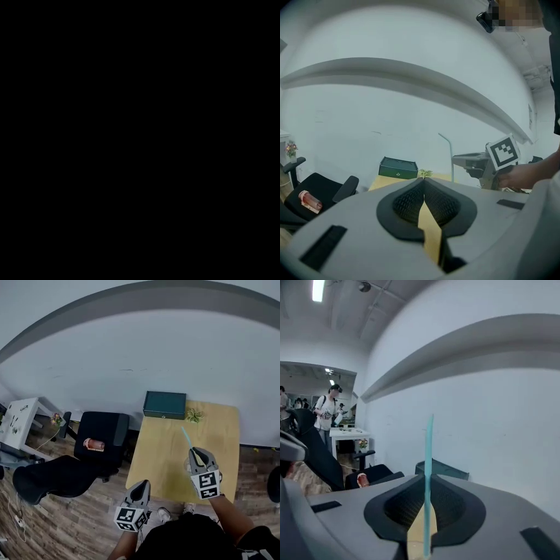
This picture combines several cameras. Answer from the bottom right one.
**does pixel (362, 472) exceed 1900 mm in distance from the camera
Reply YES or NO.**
NO

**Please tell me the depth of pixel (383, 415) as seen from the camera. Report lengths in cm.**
124.7 cm

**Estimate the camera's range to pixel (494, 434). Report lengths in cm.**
33.5 cm

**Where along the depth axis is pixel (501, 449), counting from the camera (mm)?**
305 mm

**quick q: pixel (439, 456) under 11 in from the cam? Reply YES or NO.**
NO

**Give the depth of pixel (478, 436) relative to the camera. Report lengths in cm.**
39.0 cm

